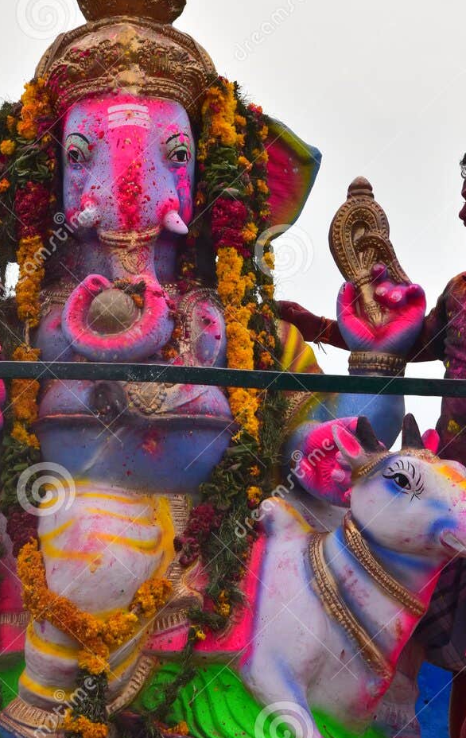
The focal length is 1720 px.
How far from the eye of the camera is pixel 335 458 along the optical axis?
5929 millimetres

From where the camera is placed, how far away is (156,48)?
22.5 ft

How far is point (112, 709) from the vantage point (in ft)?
18.8

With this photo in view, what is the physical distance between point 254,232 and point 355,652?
189 cm

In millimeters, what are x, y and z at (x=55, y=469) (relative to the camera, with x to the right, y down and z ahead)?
(-634, 359, 6124)

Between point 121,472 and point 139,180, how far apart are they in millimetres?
1222

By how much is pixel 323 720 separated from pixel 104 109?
8.33 feet

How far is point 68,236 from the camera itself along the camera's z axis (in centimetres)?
678

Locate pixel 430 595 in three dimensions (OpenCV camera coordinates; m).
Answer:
(0.66, 0.76, 5.79)

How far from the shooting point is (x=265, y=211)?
712 cm

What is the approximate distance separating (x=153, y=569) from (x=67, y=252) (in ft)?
4.74

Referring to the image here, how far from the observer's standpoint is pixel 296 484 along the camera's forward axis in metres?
6.23

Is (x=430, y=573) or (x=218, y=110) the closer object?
(x=430, y=573)

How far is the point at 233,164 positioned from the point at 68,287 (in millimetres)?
873

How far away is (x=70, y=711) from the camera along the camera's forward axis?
18.6 ft

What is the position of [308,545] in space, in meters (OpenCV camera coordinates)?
(0.26, 0.62, 6.05)

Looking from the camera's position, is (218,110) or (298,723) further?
(218,110)

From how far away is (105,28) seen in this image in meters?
6.93

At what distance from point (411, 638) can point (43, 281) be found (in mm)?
2070

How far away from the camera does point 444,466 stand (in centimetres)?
566
